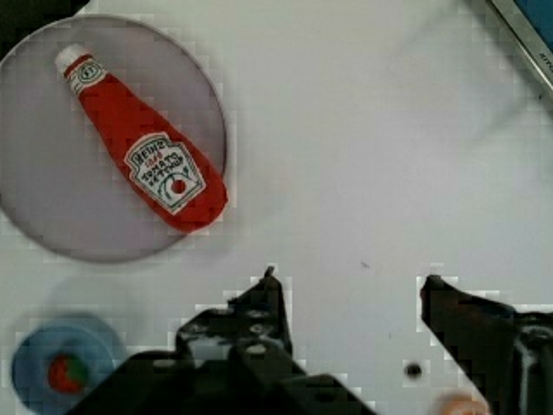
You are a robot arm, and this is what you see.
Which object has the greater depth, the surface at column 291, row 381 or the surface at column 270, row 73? The surface at column 270, row 73.
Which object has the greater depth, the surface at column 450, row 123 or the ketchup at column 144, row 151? The surface at column 450, row 123.
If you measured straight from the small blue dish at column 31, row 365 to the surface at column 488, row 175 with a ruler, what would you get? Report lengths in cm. 49.9 cm.
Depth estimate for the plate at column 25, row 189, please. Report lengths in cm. 53.9 cm.
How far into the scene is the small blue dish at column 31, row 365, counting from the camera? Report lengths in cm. 52.0 cm.
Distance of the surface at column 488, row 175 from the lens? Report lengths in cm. 56.2 cm.
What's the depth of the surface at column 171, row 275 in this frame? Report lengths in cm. 55.0 cm.
